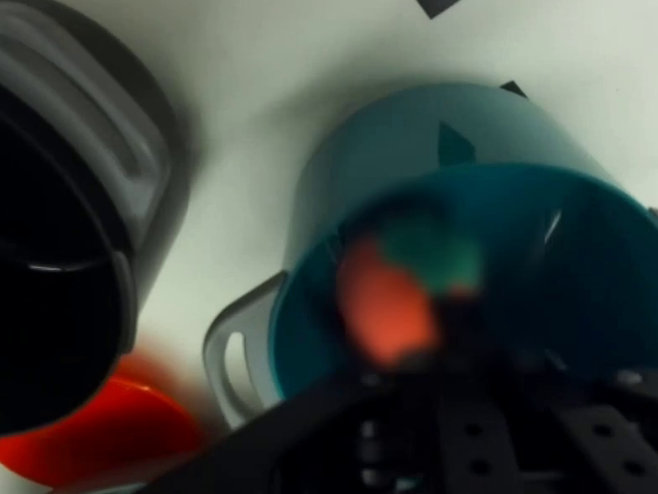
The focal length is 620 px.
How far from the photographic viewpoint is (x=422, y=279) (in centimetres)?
19.6

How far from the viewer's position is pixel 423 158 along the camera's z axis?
6.02 inches

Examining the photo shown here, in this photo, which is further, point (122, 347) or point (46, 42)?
point (122, 347)

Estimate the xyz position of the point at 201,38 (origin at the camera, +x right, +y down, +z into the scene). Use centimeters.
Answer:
(-4.2, -6.8, 20.2)

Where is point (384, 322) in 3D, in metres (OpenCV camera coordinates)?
(0.018, 0.024, 0.197)

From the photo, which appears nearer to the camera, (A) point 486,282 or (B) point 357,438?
(B) point 357,438

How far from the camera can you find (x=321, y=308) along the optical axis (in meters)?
0.217

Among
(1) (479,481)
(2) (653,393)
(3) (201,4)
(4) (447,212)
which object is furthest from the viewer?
(4) (447,212)

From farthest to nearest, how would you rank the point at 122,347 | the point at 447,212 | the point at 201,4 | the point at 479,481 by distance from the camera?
the point at 447,212 → the point at 201,4 → the point at 122,347 → the point at 479,481

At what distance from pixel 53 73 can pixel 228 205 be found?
4.29 inches

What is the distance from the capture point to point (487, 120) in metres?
0.171

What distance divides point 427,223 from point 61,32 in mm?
124

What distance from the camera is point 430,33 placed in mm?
201

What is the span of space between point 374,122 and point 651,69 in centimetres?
9.8

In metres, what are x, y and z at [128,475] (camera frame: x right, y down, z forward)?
(-0.082, 0.093, 0.251)

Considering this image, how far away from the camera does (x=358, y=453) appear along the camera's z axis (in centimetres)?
12.1

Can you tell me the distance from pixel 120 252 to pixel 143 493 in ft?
0.215

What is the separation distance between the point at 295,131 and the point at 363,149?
0.158 ft

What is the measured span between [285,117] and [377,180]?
7.4 cm

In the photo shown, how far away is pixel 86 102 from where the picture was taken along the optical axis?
132 mm

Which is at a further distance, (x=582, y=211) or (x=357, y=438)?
(x=582, y=211)

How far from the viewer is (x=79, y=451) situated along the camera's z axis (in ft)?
0.949

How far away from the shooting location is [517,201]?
22.4 centimetres
